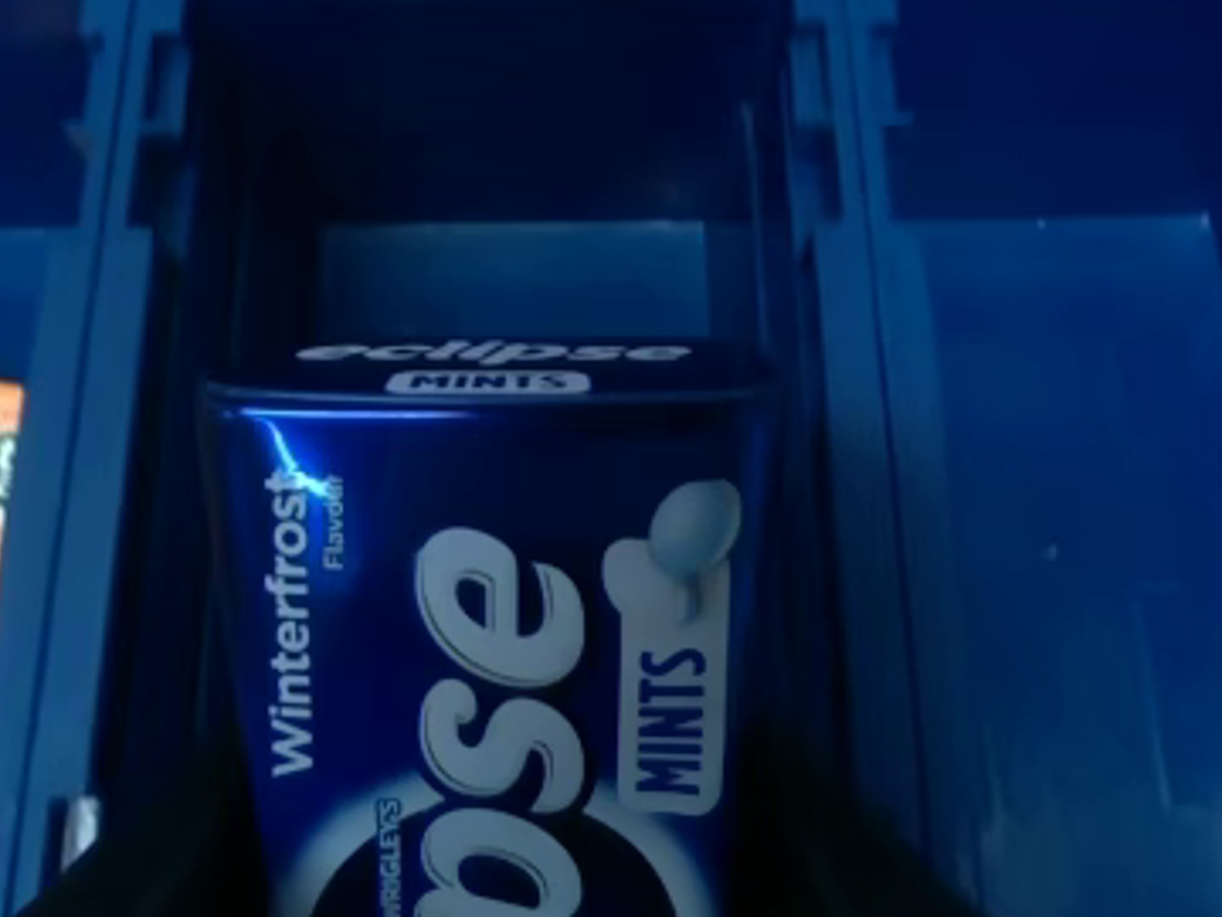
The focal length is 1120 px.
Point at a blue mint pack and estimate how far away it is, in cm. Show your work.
Pixel: (490, 497)
Edge pixels: (232, 653), (734, 653)
Size in the image = 734 − 232 = 502 px
Real size ≈ 3.1 cm
Distance from the camera = focal length × real size / size in the image = 1120 × 3.1 / 502 = 6.9 cm
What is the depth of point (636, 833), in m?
0.07
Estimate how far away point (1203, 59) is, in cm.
17.3
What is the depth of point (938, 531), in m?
0.13
